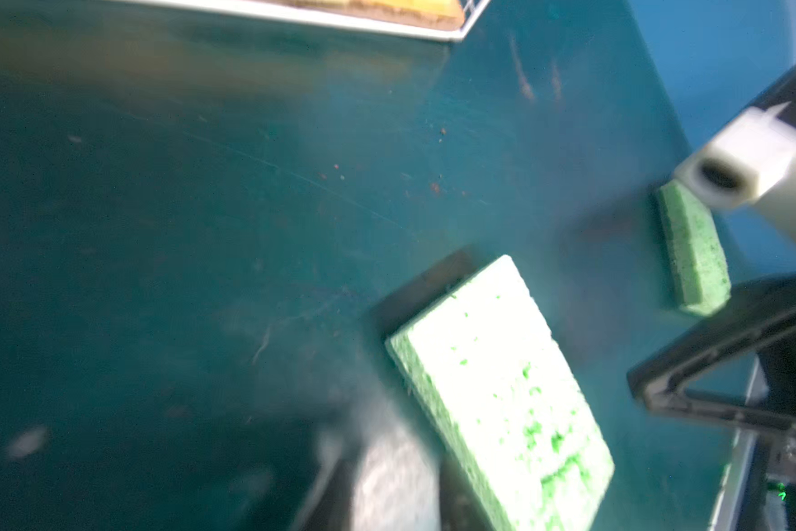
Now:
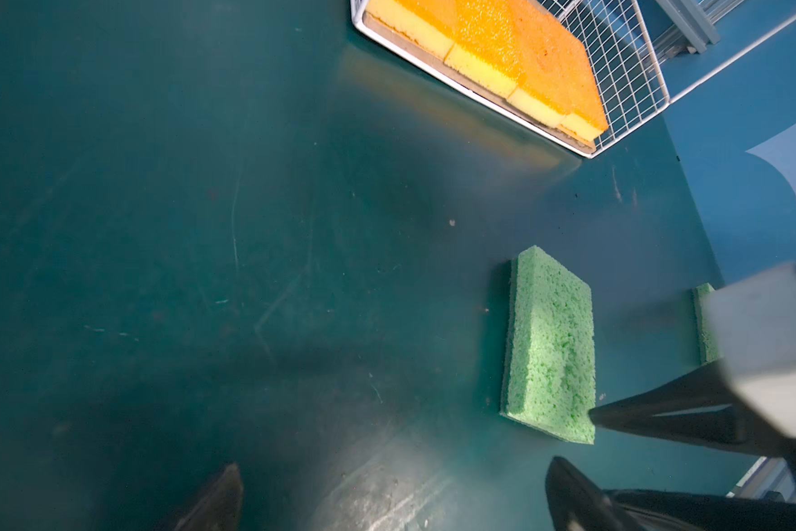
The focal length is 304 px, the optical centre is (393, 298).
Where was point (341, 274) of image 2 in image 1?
out of view
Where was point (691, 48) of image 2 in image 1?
out of view
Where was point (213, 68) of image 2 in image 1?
out of view
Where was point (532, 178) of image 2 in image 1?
[327, 149]
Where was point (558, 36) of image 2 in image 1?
out of view
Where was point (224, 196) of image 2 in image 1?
out of view
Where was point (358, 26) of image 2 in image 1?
out of view
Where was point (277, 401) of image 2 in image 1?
out of view
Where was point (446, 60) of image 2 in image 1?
out of view
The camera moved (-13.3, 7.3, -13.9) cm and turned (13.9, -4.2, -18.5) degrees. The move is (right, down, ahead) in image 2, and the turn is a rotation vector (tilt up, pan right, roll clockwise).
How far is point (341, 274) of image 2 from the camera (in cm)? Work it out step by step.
In image 1: out of view, so can't triangulate
Depth ≈ 16.2 cm
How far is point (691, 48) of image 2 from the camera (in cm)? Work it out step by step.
In image 1: out of view, so can't triangulate
Depth ≈ 60.1 cm
